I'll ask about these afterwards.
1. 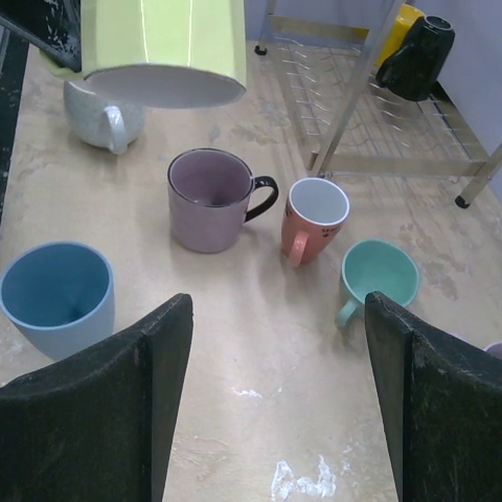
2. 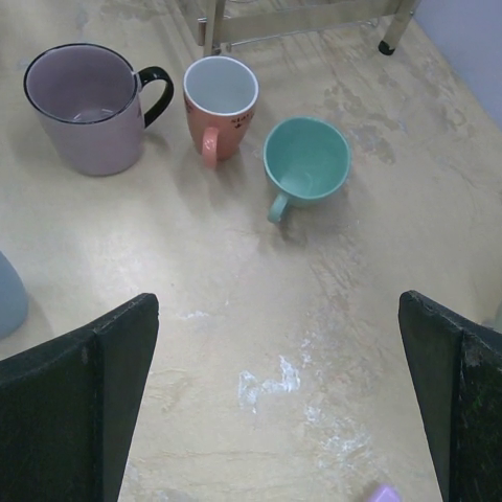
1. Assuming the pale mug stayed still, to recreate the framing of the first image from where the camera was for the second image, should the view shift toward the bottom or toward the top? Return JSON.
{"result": "toward the top"}
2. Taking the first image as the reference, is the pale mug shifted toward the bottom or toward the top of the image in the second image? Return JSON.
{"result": "toward the top"}
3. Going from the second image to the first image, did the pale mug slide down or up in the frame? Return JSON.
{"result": "down"}
